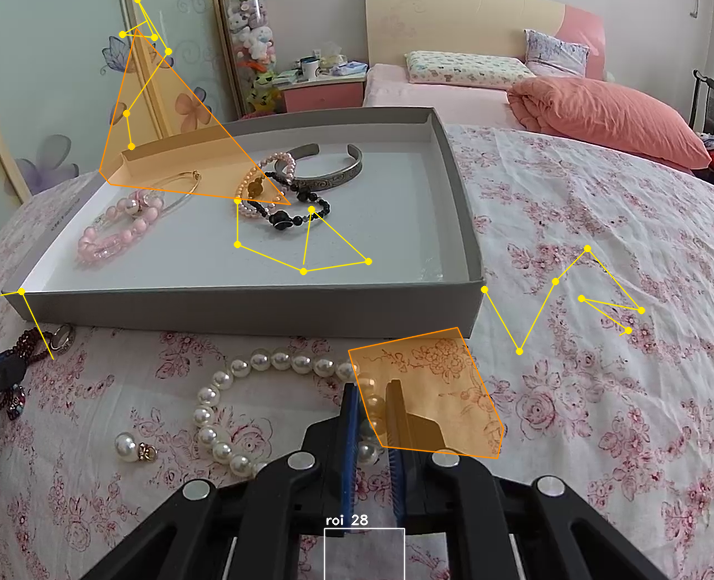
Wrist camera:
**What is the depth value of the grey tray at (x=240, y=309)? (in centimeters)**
approximately 13.3 centimeters

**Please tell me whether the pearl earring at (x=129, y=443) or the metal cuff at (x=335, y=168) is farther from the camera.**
the metal cuff

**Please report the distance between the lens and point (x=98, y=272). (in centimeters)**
approximately 20.1 centimeters

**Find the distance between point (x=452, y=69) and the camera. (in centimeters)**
approximately 135.6 centimeters

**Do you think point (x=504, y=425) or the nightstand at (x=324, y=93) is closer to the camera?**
point (x=504, y=425)

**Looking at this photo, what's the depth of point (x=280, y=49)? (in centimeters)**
approximately 170.1 centimeters

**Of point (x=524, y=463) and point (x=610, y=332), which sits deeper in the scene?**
point (x=610, y=332)

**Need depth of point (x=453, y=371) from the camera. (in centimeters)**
approximately 13.2 centimeters

